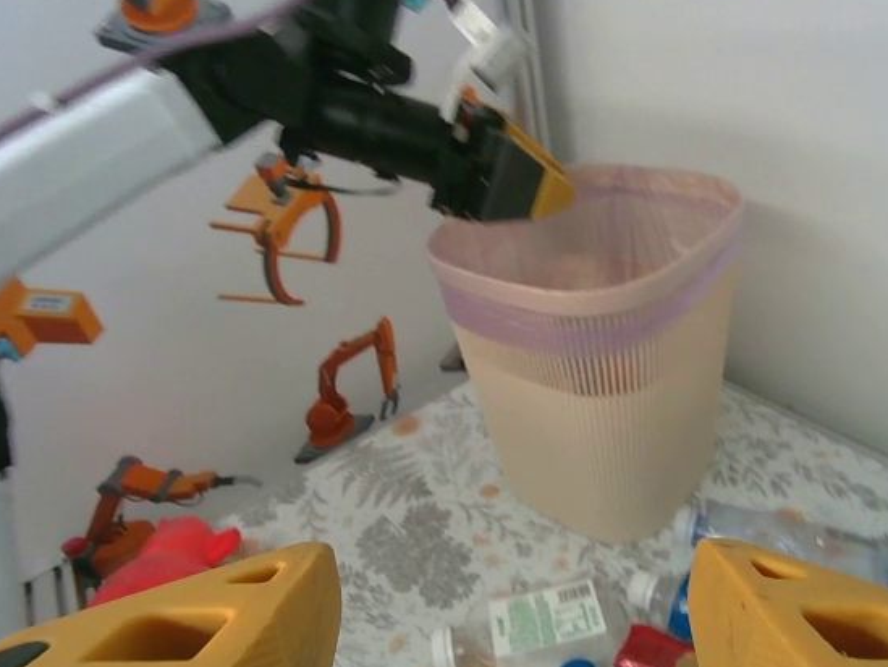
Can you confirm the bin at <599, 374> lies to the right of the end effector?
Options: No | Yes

Yes

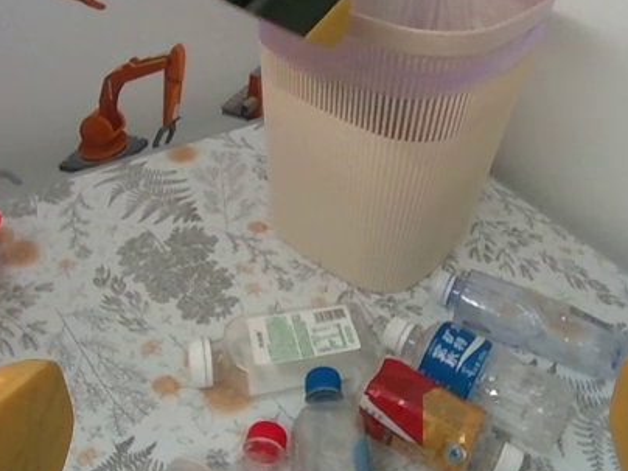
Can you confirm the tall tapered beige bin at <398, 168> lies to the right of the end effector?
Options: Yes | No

Yes

